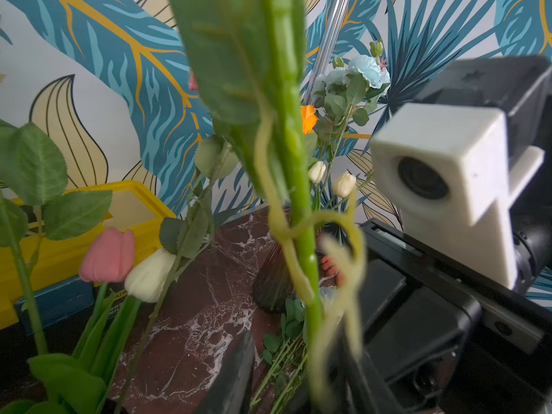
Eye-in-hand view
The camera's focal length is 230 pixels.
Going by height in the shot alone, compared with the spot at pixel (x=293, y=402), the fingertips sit higher.
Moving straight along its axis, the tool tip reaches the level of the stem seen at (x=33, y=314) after 5.9 centimeters.
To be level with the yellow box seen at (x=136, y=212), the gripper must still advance 28.1 centimeters.
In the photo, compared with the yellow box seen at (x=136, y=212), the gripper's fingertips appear lower.
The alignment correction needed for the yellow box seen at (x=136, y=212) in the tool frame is 26.7 centimeters left and 9.5 centimeters down.
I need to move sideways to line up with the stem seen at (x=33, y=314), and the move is 19.8 centimeters left.
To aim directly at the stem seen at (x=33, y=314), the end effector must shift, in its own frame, down.
